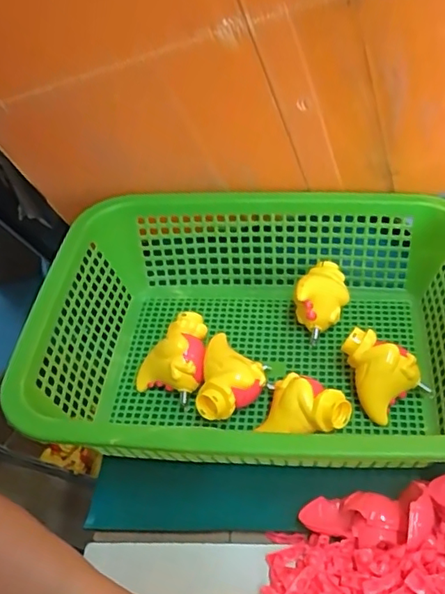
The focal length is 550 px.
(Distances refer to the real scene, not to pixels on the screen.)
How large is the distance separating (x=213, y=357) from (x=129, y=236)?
158 mm

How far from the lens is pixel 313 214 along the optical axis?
51.5cm

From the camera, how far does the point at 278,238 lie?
1.745 feet

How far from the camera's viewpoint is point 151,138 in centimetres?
53.2

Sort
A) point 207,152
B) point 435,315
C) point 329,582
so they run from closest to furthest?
point 329,582 → point 435,315 → point 207,152

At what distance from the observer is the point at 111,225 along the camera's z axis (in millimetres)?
519

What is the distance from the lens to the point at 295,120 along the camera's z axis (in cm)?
47.9

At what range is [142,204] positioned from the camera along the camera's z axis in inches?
20.80

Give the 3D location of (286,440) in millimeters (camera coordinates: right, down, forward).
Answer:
(40, 90, 333)

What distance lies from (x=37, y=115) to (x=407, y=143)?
322 mm

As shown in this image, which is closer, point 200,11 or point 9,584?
point 9,584

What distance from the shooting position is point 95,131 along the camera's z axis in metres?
0.537

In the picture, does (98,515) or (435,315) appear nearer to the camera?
(98,515)

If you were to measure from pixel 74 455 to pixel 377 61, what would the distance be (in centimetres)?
96.0

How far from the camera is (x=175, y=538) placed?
38.6 cm

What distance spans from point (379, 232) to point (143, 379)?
0.252 m

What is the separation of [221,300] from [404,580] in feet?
1.041

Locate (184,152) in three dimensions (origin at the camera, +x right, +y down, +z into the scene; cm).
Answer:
(-3.3, -12.7, 53.5)

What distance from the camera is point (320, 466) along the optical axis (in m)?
0.406

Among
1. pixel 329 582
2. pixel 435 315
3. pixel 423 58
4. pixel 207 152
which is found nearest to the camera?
pixel 329 582

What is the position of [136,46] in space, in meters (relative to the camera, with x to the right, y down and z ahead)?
(-0.064, -0.189, 0.470)

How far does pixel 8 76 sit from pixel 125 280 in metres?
0.188

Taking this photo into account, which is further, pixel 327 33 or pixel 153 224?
pixel 153 224
